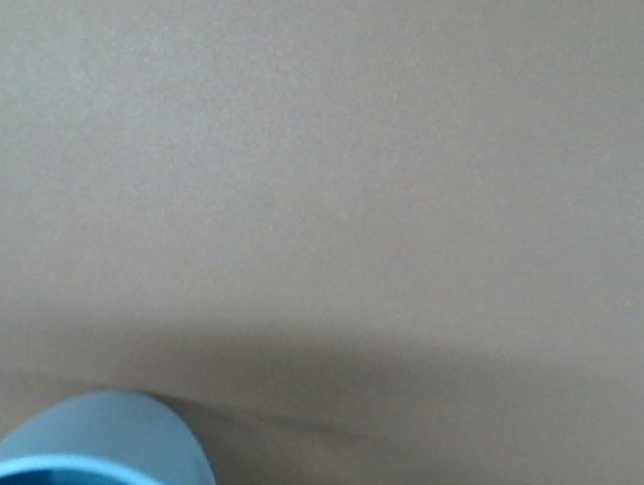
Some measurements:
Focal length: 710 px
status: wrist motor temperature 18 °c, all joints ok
**Question:** What's the z-distance of the point at 530,177 from the camera? No need to be exact.
**Answer:** about 25 cm

**Question:** So how far away from us is the blue cup seen at 113,444 in this picture? No need to be exact.
**Answer:** about 16 cm

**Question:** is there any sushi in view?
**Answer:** no, i don't see any sushi here.

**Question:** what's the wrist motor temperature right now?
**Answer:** the wrist motor is at 18 °c.

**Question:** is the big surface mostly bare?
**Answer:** yes, mostly bare

**Question:** The point at 570,53 — depth? No need to be exact.
**Answer:** about 25 cm

**Question:** Determine the distance from the point at 530,177 to the blue cup seen at 113,444. No need to be exact.
**Answer:** about 17 cm

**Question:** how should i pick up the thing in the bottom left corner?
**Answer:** grip it gently by the rim or sides and keep it upright in case there's something inside.

